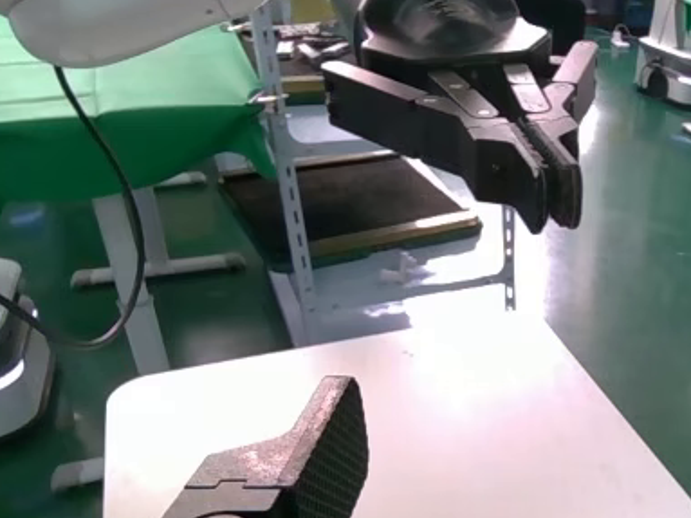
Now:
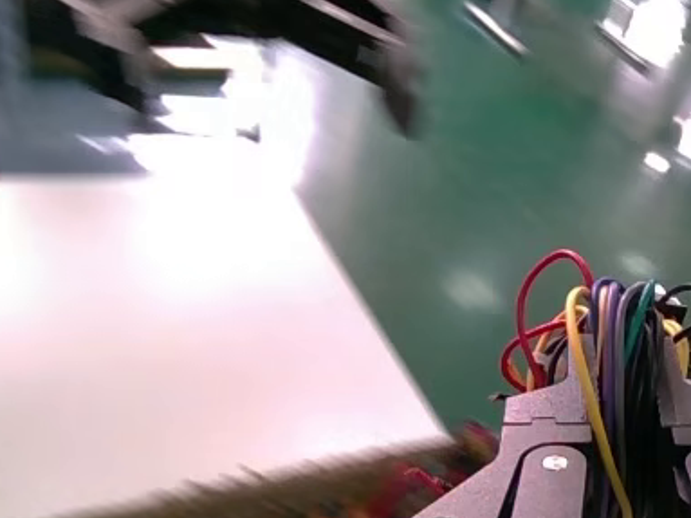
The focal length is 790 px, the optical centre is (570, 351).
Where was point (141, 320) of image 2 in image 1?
[419, 465]
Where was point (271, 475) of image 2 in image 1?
out of view
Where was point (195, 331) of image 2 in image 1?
[468, 470]
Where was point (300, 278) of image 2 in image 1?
[561, 405]
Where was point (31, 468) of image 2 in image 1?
out of view
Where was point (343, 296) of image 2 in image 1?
[606, 417]
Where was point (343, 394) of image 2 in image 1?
out of view
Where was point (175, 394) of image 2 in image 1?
out of view
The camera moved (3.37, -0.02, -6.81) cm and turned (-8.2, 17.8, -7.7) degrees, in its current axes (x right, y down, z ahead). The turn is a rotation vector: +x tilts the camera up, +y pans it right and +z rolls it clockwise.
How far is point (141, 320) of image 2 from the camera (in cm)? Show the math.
Same point in image 1: (419, 465)
Lens distortion: small
With the camera's turn undone = (419, 465) rotated by (8.2, -17.8, 7.7) degrees = (134, 316)
Disparity in x = 134 - 141 = -7 px, too small to triangulate
Estimated depth: about 85.9 cm
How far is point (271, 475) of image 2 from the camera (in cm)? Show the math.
Same point in image 1: out of view, so can't triangulate
Estimated depth: about 45.4 cm
